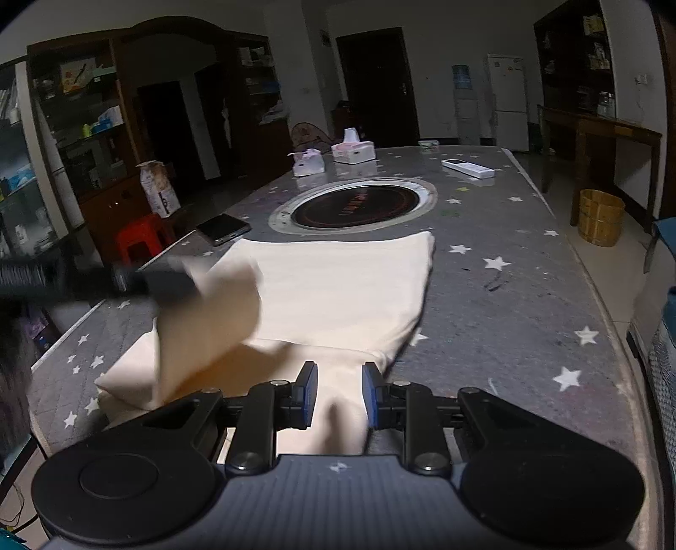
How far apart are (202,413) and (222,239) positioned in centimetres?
48.3

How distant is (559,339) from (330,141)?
419.1cm

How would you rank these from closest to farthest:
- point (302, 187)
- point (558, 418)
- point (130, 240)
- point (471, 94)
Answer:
1. point (558, 418)
2. point (302, 187)
3. point (130, 240)
4. point (471, 94)

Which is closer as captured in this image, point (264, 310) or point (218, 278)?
point (218, 278)

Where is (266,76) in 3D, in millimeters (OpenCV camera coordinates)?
(-948, -2896, 3407)

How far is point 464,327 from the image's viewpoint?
243 millimetres

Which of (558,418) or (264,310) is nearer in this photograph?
(558,418)

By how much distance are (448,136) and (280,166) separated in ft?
8.35

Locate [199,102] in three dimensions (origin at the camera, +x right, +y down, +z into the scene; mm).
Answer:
(-2210, -3035, 3993)

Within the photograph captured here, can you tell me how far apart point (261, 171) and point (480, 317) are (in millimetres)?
3967

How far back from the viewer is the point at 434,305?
0.27 m

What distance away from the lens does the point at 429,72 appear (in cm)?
365.6

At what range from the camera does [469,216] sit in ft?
1.39

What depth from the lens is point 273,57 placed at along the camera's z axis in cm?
337.1

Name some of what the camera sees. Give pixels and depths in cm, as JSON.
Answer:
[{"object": "white remote", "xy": [467, 168], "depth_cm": 59.7}, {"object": "red stool", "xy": [142, 239], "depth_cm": 172.0}, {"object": "round induction hob", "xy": [355, 205], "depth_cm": 55.0}, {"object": "grey star-patterned table cover", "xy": [507, 305], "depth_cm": 25.3}, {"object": "wooden bucket", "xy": [600, 216], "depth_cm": 133.3}, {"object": "phone", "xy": [223, 229], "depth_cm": 54.8}]

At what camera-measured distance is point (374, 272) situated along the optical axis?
325 millimetres

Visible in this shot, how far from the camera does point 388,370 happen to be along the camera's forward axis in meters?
0.22

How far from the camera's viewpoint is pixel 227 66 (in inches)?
114.66
